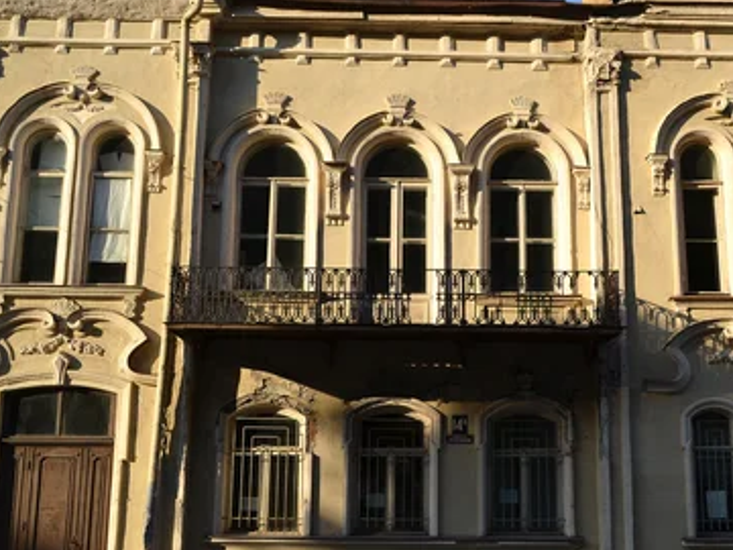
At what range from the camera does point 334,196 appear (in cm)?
1449

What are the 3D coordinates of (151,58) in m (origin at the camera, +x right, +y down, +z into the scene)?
(-3.13, -3.17, 15.00)

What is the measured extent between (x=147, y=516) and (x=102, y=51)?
6.73m

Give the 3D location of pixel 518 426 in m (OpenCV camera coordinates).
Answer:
(2.11, 2.11, 13.93)

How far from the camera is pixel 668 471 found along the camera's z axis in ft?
44.3

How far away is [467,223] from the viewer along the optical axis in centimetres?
1441

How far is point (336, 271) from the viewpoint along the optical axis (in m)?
14.1

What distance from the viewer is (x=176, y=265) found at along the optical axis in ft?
45.5

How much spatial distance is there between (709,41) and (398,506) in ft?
27.1

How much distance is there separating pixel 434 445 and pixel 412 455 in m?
0.36

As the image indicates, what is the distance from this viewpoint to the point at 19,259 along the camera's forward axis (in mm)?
14621

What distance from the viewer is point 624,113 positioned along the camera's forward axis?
1467 cm

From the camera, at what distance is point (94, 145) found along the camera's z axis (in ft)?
48.8

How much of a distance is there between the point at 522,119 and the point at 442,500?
5.59 m

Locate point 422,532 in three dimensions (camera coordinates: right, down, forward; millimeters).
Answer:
(757, 3475, 13526)

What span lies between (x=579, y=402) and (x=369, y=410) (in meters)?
2.89

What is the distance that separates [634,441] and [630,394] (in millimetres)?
637

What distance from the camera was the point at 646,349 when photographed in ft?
45.3
